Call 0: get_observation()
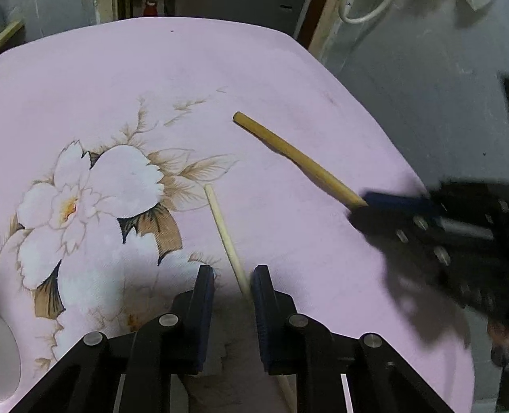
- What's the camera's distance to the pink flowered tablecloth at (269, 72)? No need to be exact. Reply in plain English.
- The pink flowered tablecloth at (269, 72) is at a depth of 23 centimeters.
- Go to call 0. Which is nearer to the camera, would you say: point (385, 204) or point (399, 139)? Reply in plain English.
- Between point (385, 204) and point (399, 139), the one that comes first in depth is point (385, 204).
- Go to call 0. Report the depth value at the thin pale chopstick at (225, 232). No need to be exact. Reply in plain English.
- The camera is separated from the thin pale chopstick at (225, 232) by 13 centimeters.
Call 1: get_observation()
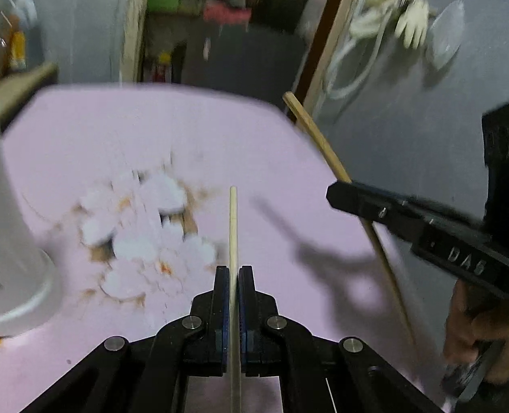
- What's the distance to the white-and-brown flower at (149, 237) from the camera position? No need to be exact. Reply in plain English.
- The white-and-brown flower at (149, 237) is at a depth of 18 centimeters.
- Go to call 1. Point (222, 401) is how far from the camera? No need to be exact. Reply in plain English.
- From where the picture was taken, point (222, 401) is about 11 centimeters away.
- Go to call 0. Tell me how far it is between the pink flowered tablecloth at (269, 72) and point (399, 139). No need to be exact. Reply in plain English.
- From the pink flowered tablecloth at (269, 72) to point (399, 139) it is 68 centimeters.
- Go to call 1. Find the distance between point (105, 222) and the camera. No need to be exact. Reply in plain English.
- The distance between the lens and point (105, 222) is 18 centimeters.
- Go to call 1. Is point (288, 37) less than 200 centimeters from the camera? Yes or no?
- yes
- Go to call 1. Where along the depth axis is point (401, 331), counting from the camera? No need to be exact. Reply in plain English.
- The distance between the camera and point (401, 331) comes out to 18 centimeters.
